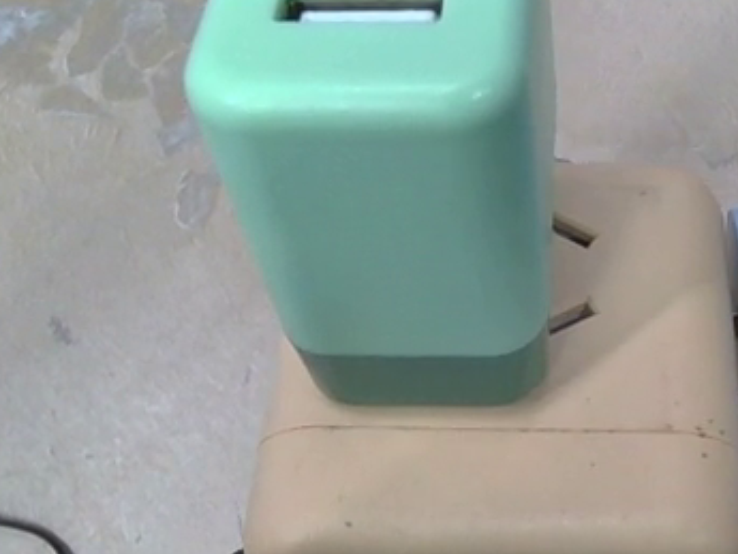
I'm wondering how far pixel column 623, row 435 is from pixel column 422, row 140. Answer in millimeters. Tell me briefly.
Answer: ~43 mm
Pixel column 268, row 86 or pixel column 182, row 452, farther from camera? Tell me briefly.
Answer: Pixel column 182, row 452 is further away.
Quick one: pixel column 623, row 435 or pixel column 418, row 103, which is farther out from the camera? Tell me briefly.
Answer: Pixel column 623, row 435 sits farther back.
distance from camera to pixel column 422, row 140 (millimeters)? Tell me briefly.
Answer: It's 70 mm away.
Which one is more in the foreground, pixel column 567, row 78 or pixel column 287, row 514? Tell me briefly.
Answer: Pixel column 287, row 514, I think.
